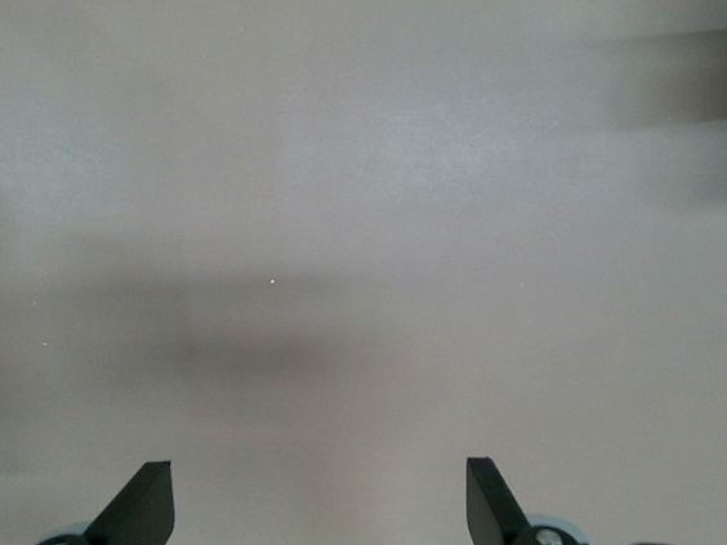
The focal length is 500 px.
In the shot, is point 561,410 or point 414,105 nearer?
point 414,105

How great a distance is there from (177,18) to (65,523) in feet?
2.261

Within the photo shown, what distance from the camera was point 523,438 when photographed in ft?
2.142

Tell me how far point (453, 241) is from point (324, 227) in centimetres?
15.9

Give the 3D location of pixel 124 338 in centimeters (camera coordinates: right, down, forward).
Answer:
(-31.1, 8.6, 63.8)

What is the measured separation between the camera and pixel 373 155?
0.604 meters

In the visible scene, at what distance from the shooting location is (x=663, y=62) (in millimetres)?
585

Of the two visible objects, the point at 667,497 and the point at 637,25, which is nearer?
the point at 637,25

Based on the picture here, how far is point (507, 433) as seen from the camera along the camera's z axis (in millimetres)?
652

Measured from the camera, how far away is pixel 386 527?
67.4cm

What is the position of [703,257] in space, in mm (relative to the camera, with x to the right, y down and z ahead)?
(417, -19, 617)

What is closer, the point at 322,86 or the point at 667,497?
the point at 322,86

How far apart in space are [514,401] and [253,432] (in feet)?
1.137

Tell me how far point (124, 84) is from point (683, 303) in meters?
0.736

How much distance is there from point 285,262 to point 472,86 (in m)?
0.306

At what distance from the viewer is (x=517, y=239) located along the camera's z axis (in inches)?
24.26

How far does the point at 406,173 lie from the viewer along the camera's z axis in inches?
23.86

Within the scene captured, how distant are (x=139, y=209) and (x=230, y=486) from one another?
0.387 meters

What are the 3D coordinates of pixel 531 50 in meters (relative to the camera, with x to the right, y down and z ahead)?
(0.195, -0.257, 0.585)

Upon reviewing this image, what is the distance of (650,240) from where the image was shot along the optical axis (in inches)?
24.19

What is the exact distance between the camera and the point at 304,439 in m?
0.656
